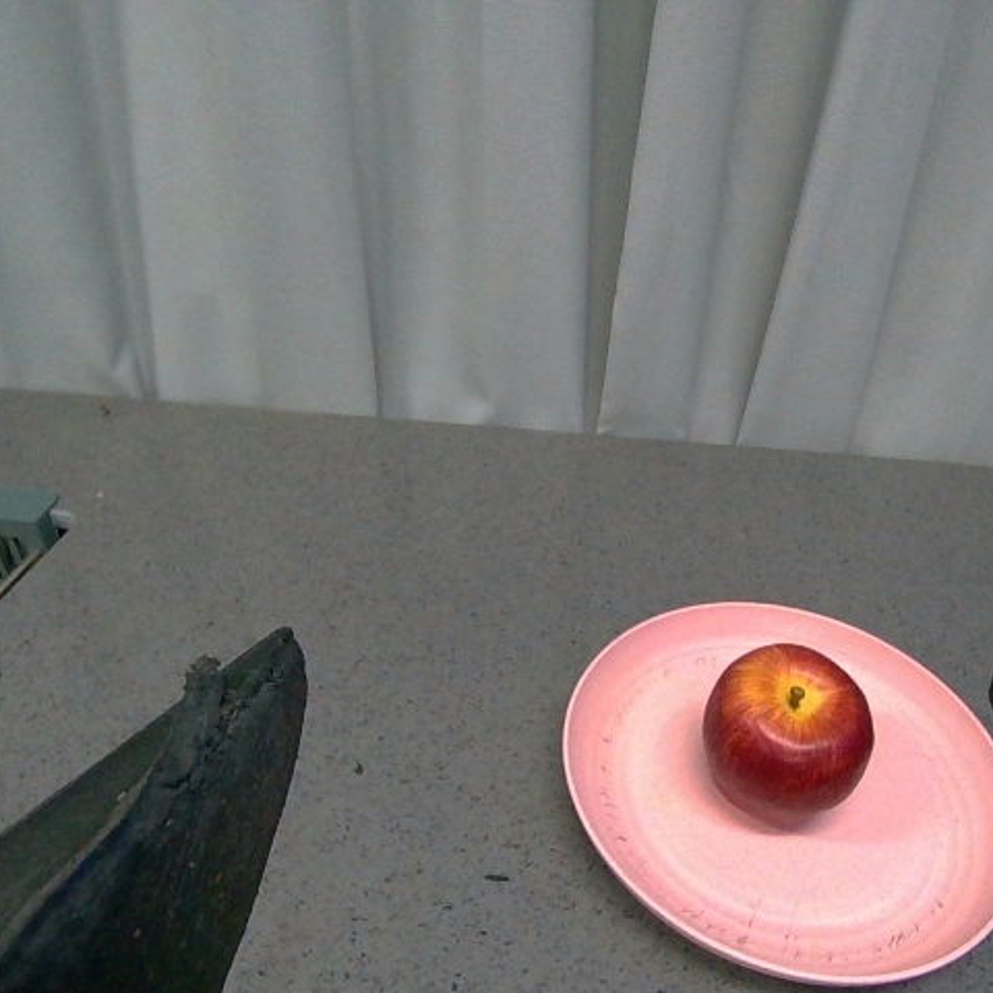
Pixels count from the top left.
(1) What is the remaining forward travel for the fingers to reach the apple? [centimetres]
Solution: 19.5 cm
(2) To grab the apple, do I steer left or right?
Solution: right
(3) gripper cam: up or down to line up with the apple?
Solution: down
